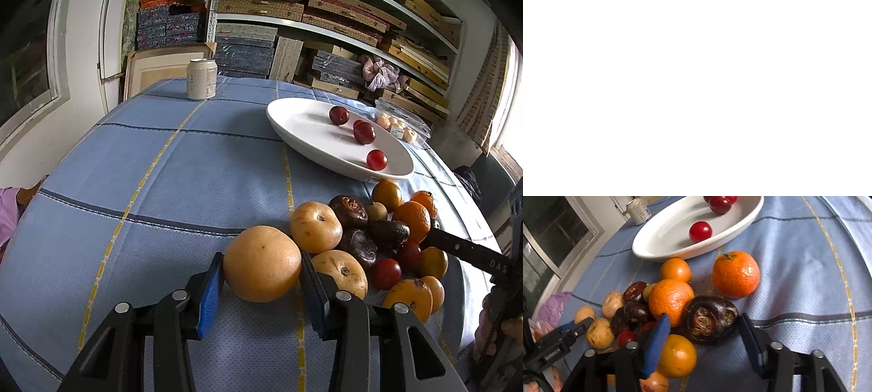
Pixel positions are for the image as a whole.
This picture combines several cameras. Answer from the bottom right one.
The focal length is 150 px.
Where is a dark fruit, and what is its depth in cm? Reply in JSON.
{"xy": [710, 319], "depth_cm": 11.2}
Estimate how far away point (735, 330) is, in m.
0.124
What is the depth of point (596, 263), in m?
0.396
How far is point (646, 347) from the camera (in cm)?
7.3
